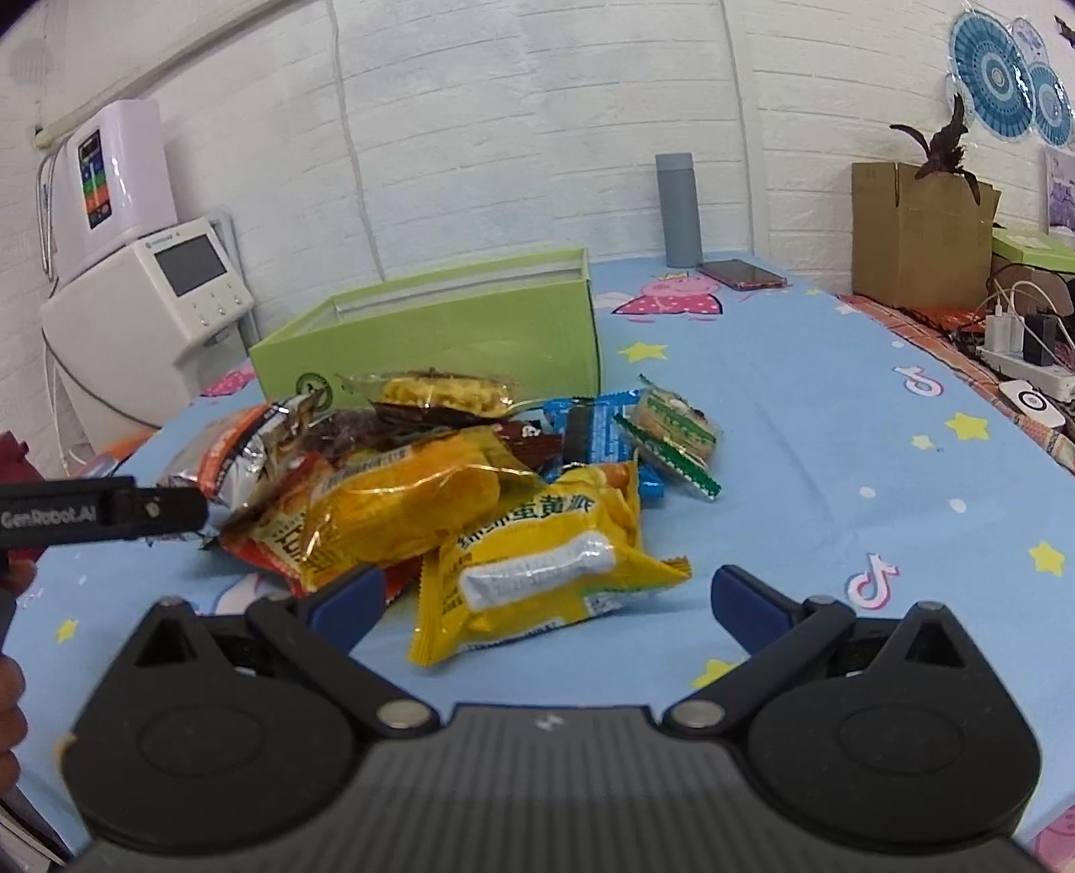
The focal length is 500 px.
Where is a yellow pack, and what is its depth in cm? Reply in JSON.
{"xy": [565, 559], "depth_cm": 18.4}
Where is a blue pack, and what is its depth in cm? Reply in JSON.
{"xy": [588, 426], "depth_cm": 29.2}
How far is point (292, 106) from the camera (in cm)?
66.8
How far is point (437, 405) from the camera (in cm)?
27.2
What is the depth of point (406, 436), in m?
0.30
